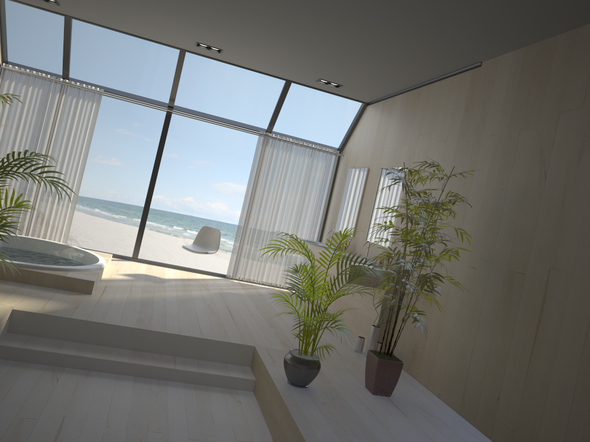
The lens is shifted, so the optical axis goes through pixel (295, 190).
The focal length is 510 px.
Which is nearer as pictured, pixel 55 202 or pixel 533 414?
pixel 533 414

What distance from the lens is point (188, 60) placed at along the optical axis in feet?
55.4

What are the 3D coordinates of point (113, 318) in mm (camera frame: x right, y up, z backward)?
(-1437, -1017, -4044)

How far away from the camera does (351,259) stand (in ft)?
11.8

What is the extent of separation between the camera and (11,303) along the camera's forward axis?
383 centimetres

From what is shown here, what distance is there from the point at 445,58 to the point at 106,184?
13822 millimetres

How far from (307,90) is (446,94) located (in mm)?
12893

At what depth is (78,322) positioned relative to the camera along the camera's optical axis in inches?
150

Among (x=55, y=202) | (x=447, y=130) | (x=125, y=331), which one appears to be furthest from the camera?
(x=55, y=202)

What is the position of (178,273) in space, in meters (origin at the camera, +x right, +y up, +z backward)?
(-1.51, -1.08, -6.61)

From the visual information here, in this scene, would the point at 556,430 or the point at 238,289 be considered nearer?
the point at 556,430

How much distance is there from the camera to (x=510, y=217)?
3589mm

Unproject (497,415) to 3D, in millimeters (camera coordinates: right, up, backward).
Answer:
(1301, -1446, -3277)

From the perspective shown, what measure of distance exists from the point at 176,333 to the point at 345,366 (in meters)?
1.39

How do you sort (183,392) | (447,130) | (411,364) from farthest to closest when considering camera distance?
(447,130) > (411,364) > (183,392)

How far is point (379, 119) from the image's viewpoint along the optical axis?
20.7 ft

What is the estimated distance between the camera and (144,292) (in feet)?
16.9

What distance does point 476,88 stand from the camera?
4387 millimetres

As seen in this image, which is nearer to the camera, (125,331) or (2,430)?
(2,430)

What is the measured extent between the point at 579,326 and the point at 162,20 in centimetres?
457

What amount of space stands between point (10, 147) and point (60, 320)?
3412 millimetres

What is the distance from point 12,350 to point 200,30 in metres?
3.45

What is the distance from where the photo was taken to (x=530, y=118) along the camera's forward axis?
11.9ft
